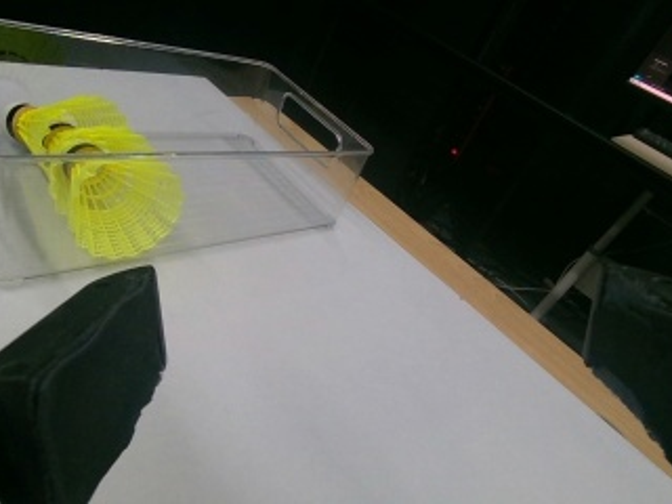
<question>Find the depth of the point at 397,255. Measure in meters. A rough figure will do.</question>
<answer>~0.41 m</answer>
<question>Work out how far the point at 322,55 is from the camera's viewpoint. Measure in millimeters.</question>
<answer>~1418 mm</answer>
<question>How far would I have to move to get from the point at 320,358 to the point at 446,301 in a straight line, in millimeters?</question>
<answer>~145 mm</answer>
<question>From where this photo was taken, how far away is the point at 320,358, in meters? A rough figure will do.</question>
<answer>~0.28 m</answer>
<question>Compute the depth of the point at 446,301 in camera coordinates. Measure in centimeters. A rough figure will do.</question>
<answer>~38 cm</answer>
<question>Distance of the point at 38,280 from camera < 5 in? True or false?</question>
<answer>false</answer>
